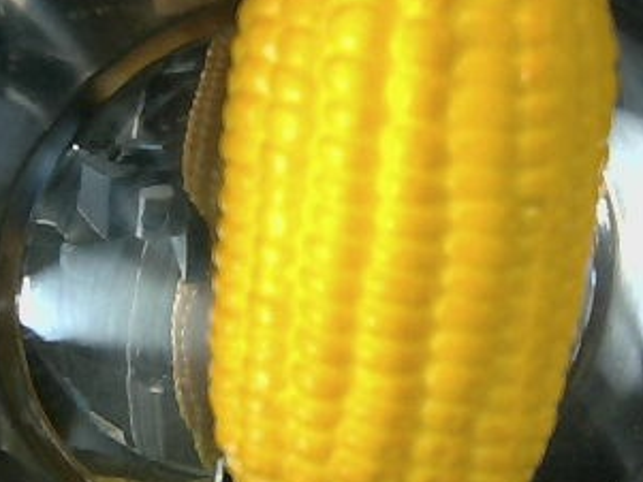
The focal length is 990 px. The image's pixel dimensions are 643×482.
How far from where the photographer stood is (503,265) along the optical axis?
0.120m

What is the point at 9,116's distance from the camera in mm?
176

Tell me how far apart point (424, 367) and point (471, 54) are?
0.127 feet

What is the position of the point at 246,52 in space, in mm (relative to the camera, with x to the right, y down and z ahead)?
(-10, -25, 127)

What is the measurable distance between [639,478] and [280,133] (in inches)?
5.16

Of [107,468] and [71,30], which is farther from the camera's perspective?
[107,468]

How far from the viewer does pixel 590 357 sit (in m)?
0.218

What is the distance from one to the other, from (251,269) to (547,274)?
1.47 inches

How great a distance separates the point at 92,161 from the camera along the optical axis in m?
0.190

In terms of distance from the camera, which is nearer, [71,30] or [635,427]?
[71,30]

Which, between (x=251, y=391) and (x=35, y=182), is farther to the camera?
(x=35, y=182)

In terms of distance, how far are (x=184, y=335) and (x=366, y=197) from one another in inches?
3.80

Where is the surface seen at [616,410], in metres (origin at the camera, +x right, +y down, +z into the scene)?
(0.063, 0.036, 0.217)

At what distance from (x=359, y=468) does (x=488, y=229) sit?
3.5 centimetres

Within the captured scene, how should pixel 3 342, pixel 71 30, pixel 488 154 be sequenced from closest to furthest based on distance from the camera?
pixel 488 154 < pixel 71 30 < pixel 3 342

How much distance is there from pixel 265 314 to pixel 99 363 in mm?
89

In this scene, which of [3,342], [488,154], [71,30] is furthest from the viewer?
[3,342]

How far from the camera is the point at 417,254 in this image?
0.390 feet

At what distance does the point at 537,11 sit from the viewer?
0.381 feet

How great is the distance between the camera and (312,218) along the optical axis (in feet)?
0.399

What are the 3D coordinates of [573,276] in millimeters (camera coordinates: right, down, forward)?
(32, 4, 129)

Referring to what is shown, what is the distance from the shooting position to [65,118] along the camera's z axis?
0.183 metres

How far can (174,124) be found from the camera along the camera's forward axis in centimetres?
18.9
